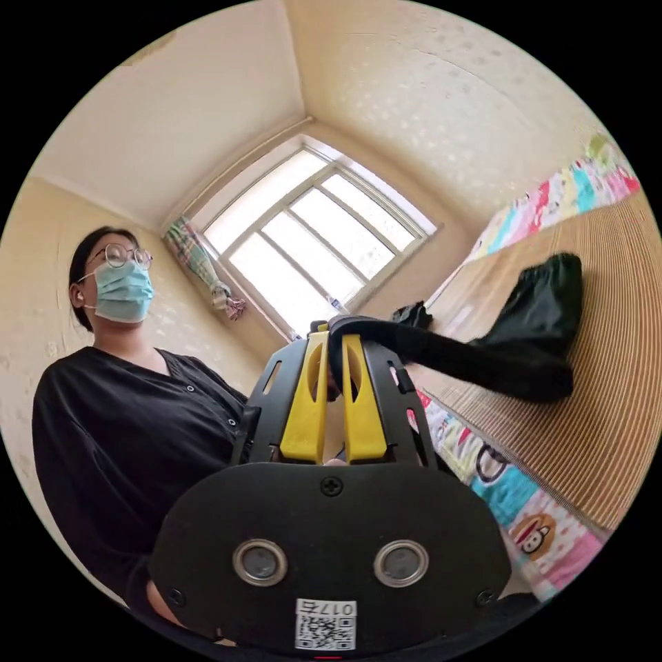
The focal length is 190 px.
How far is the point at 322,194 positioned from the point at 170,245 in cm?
197.9

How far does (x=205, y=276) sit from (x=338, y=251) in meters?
1.47

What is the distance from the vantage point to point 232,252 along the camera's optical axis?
209.4 centimetres

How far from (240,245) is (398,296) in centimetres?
194.5

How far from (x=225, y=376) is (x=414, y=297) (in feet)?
5.82

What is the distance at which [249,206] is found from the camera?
2.07 meters

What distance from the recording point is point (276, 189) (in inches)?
79.86

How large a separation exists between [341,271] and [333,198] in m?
0.97

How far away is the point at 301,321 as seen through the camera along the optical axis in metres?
2.00

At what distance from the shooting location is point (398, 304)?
174.4 centimetres

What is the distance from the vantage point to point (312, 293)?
2.00 meters

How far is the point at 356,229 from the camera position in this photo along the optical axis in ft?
6.45

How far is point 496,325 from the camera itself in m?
0.43

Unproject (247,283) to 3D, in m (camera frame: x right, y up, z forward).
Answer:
(-0.940, 0.628, 2.037)

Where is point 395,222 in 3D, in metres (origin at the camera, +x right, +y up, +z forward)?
(0.754, 1.338, 1.920)

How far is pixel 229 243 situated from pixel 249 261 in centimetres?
42.6

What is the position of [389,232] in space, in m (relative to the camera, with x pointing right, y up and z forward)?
(0.669, 1.202, 1.930)

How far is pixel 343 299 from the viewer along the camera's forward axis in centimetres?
196.1
